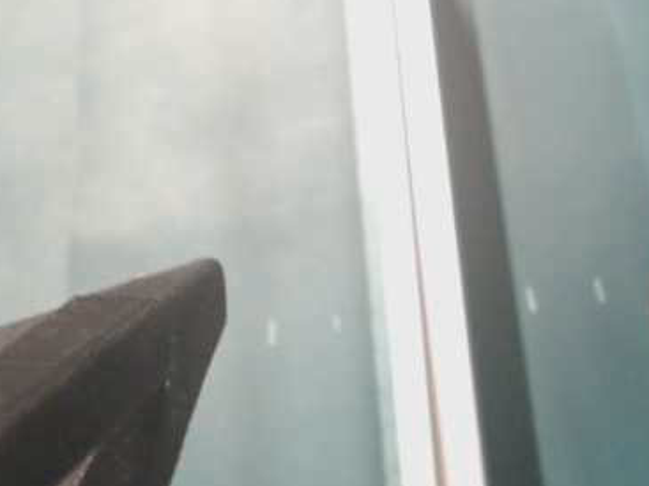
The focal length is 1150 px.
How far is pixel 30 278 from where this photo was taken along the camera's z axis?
54.1 centimetres

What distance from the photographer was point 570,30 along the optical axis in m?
0.56

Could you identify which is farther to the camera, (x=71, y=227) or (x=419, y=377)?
(x=71, y=227)

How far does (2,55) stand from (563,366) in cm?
33.4

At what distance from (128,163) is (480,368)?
202mm

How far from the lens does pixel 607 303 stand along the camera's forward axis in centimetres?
48.5

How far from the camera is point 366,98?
52.9 cm

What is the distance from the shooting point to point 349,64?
1.873 ft

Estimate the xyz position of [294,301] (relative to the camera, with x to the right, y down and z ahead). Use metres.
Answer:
(-0.013, 0.026, 0.510)

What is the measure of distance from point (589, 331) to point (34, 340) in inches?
15.57

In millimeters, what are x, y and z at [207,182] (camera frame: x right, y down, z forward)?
(-55, -28, 549)

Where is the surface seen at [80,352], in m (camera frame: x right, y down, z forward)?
(-0.023, 0.010, 0.109)

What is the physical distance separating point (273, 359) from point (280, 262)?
0.157ft

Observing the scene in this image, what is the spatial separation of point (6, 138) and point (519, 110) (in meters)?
0.25

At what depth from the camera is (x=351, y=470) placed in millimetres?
466

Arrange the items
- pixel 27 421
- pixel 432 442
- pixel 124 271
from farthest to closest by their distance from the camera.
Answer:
1. pixel 124 271
2. pixel 432 442
3. pixel 27 421

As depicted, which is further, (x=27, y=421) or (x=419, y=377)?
(x=419, y=377)

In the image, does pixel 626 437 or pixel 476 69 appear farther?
pixel 476 69

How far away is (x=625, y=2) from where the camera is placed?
56.5 centimetres

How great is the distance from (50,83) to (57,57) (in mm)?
17

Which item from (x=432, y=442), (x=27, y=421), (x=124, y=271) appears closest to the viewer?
(x=27, y=421)

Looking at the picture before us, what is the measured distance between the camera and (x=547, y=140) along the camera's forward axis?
532 mm

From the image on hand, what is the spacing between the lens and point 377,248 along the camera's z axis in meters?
0.51
